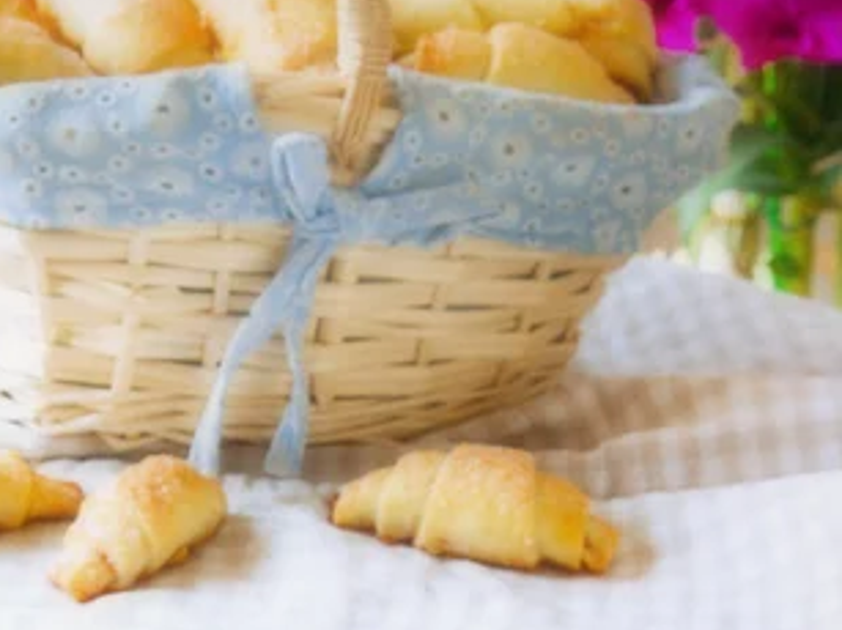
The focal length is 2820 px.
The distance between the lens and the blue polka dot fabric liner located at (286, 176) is 88.8 cm.
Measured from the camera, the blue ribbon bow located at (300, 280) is 91.2 cm away.
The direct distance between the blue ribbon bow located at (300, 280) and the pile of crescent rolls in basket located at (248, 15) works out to 8.6 cm.
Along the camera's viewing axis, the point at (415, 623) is 86.4 cm out.
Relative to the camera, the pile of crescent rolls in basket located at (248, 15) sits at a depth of 90.2 cm.
